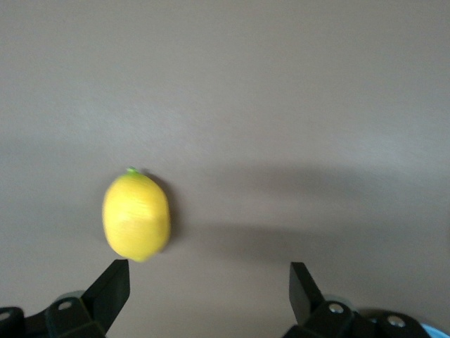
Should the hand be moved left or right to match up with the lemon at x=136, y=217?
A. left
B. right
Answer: A
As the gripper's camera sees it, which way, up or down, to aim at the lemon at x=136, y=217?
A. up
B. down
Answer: A
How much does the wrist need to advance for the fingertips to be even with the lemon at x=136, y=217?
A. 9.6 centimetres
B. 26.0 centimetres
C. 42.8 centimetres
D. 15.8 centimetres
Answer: A
